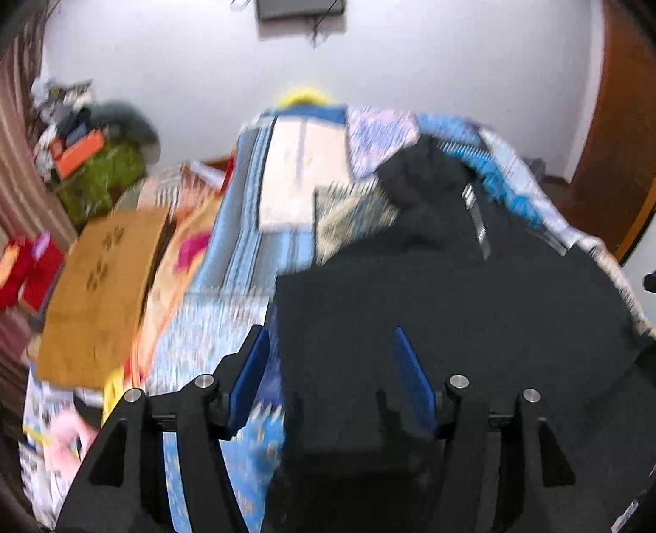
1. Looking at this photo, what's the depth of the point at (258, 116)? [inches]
The depth is 21.0 in.
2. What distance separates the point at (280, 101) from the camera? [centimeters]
112.0 cm from the camera.
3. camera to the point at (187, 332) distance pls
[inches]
It's about 10.3 in away.
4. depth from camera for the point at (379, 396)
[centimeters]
19.8 cm from the camera.
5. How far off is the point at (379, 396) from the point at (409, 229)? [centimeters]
I'd say 19.5 cm.
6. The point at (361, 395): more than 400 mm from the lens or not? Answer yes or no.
no
